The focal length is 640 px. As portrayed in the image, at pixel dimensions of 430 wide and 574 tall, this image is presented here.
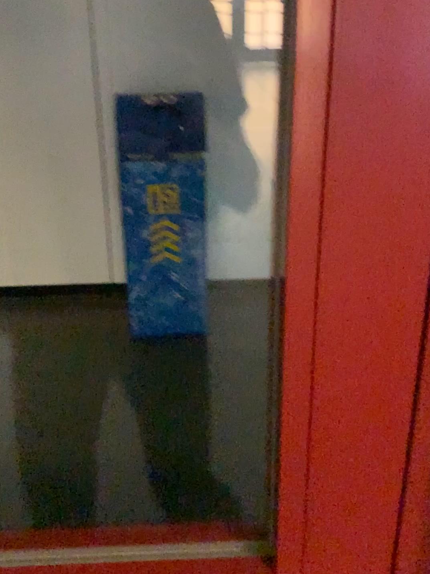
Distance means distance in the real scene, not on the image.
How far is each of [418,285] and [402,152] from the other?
9cm

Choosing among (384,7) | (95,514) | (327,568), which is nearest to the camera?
(384,7)

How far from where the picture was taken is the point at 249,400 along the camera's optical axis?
2.58m

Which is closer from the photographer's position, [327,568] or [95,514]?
[327,568]

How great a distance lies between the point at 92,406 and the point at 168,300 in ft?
4.99

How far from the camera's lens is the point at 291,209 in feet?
1.31

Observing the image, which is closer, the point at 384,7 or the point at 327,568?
the point at 384,7

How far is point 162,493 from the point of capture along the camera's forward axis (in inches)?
83.1

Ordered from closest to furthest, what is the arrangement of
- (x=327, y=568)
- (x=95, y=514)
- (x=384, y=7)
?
(x=384, y=7), (x=327, y=568), (x=95, y=514)

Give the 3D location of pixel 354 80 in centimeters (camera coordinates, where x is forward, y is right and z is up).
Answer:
(36, 8, 12)

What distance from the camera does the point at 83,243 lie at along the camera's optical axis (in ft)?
3.42

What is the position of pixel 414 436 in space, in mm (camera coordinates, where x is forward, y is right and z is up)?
(473, 143, -106)

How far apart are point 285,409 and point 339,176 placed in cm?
17

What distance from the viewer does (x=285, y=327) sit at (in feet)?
1.43

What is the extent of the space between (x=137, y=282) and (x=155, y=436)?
1376 millimetres

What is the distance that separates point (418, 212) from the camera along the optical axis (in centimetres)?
40

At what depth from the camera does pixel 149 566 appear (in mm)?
522

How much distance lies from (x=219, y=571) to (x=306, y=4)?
1.38 feet

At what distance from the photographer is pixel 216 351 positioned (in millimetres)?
2880

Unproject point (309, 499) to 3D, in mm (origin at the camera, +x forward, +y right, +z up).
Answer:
(491, 70, -157)

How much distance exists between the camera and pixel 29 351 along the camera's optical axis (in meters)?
2.86

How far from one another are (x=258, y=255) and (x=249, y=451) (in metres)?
1.23
